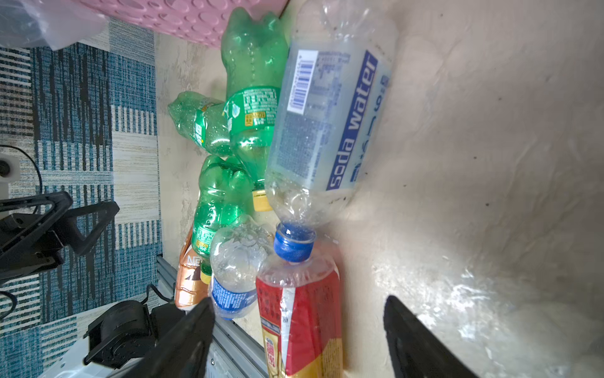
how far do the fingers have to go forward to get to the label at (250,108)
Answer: The label at (250,108): 0.116 m.
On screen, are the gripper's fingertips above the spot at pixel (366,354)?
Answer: Yes.
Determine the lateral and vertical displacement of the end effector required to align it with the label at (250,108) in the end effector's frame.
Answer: Move the gripper 0.036 m left and 0.064 m up.
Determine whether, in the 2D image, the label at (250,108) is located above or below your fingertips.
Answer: The label at (250,108) appears above the fingertips in the 2D image.
